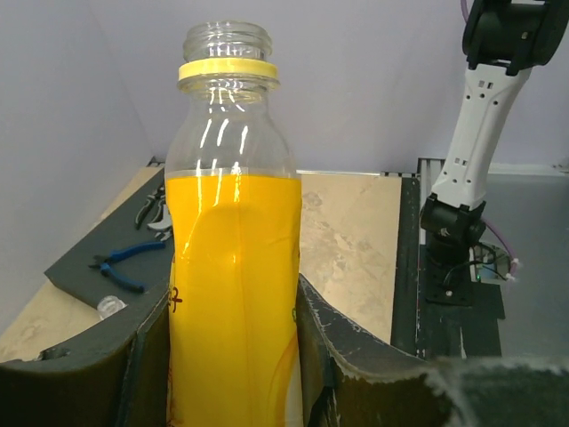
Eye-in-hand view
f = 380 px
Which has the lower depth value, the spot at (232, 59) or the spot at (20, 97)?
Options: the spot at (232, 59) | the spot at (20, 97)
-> the spot at (232, 59)
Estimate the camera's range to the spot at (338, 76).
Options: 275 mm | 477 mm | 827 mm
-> 827 mm
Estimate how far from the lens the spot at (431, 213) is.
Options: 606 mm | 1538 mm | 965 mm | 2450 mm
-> 606 mm
